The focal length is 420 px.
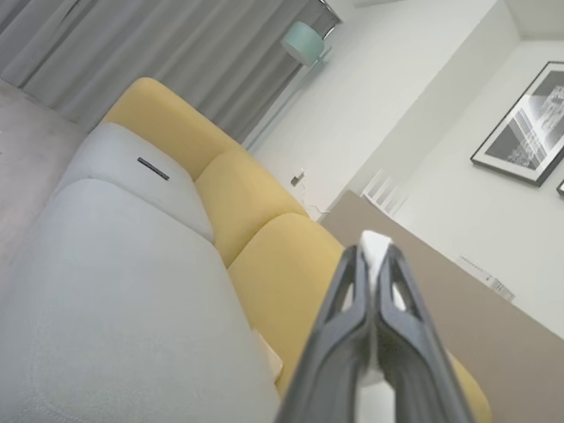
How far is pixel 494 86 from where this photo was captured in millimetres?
2097

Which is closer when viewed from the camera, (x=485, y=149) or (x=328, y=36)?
(x=485, y=149)

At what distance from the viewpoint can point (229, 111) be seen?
3867 millimetres

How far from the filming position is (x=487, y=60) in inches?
83.07

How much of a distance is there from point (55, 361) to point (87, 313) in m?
0.139

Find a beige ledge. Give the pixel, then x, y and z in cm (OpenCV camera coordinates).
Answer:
[533, 358], at (62.2, 37.0, 94.0)

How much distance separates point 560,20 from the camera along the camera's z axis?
1825 millimetres

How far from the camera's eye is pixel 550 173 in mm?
1505

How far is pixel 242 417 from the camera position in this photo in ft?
2.726

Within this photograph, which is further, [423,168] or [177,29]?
[177,29]

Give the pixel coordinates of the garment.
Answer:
(375, 244)

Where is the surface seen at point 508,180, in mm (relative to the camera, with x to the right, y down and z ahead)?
(961, -134, 1654)

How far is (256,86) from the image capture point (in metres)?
3.855

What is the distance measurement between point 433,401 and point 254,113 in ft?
13.085

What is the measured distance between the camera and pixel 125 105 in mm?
2822

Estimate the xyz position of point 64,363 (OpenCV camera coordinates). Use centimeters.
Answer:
(-32.2, 22.9, 69.4)

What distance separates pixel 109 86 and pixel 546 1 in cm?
310.2

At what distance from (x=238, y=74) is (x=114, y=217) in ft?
9.053

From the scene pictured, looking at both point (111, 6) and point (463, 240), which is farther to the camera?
point (111, 6)
